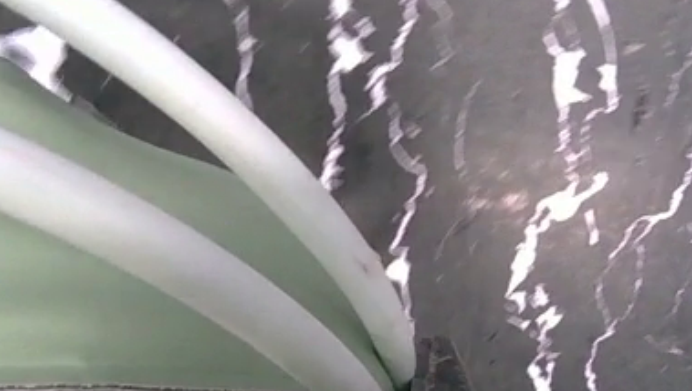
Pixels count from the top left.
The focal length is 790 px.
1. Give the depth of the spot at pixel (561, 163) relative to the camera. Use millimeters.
242mm
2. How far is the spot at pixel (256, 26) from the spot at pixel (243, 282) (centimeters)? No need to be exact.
15cm
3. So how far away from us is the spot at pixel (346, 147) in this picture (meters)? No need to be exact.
0.24m
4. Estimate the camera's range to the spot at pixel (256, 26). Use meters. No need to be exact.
0.24m
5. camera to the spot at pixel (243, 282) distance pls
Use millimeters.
102mm
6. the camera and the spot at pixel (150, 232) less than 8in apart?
Yes
